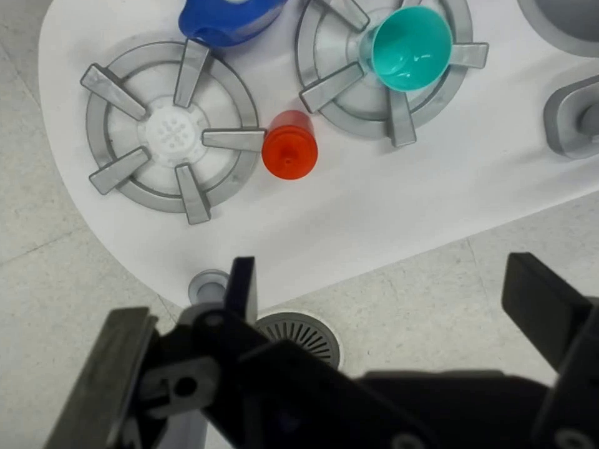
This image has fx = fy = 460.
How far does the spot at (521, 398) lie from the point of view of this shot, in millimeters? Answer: The camera is 89 millimeters from the spot at (521, 398).
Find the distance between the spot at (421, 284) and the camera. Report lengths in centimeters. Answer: Around 86.0 centimeters.
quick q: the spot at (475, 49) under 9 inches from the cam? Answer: no
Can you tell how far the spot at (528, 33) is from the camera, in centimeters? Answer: The depth is 34.3 centimeters.
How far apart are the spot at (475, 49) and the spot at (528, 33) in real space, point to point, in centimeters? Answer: Looks like 5.6 centimeters.
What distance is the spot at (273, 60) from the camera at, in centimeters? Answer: Roughly 34.4 centimeters from the viewpoint.
